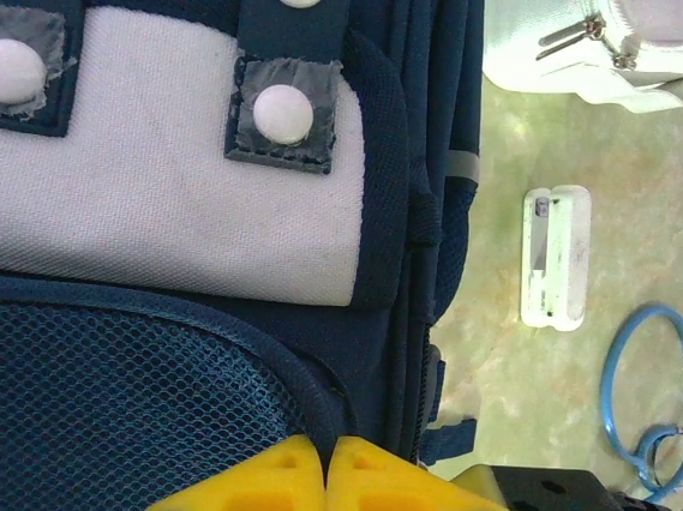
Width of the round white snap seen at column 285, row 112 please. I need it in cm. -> Something like 1.2cm.
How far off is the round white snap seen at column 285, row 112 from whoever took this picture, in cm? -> Maybe 9.3cm.
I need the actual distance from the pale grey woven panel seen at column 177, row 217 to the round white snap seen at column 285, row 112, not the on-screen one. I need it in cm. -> Estimated: 3.0cm.
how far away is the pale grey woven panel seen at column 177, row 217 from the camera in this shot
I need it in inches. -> Close to 3.6in.
